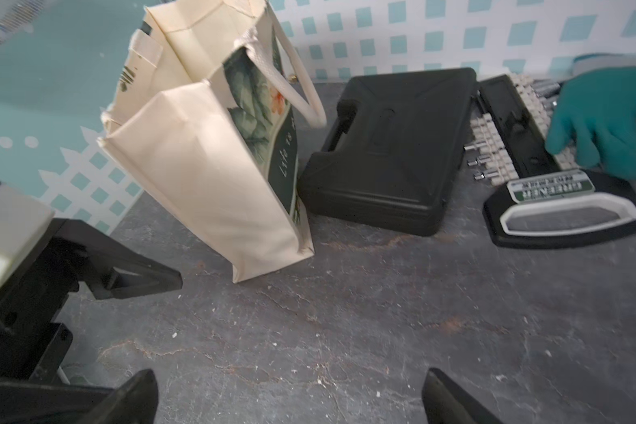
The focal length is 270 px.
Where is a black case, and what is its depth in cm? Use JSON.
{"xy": [377, 179], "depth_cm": 34.0}
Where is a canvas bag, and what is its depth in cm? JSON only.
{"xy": [198, 119], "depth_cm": 24.4}
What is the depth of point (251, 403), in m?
0.329
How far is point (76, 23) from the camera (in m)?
0.558
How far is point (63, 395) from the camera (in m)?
0.130
